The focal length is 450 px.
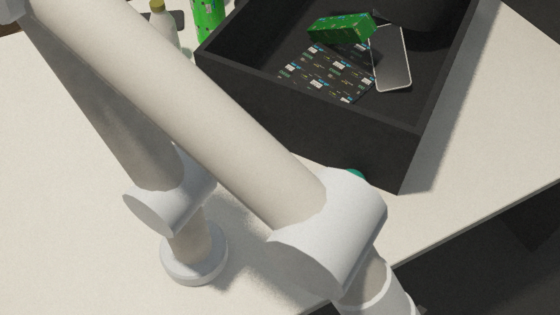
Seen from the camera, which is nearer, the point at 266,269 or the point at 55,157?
the point at 266,269

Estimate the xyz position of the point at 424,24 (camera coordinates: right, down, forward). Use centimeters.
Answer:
(29.9, -27.7, 92.6)

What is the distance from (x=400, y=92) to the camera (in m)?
0.935

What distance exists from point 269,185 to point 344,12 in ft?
2.749

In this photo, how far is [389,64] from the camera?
93.4cm

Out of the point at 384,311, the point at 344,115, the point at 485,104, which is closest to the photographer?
the point at 384,311

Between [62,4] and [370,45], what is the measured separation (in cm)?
72.4

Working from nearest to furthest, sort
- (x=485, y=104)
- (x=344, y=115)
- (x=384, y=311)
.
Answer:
(x=384, y=311)
(x=344, y=115)
(x=485, y=104)

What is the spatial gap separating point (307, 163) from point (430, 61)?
0.394 meters

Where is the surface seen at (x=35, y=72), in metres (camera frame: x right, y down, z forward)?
(-0.536, -0.187, 0.980)

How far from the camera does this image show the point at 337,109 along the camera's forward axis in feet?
2.280

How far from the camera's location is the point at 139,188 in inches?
20.61

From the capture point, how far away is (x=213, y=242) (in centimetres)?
70.1

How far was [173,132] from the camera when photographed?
1.194 feet

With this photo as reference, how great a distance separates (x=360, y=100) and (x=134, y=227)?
502mm

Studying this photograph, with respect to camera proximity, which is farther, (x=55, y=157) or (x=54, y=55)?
(x=55, y=157)

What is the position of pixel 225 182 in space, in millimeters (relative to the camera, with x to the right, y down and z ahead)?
(-45, 21, 375)

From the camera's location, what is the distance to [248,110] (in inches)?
31.99

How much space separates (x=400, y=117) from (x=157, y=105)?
63.9 cm

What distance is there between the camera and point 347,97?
2.961 ft

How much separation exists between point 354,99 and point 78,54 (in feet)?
2.110

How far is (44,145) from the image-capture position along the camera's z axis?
2.824ft
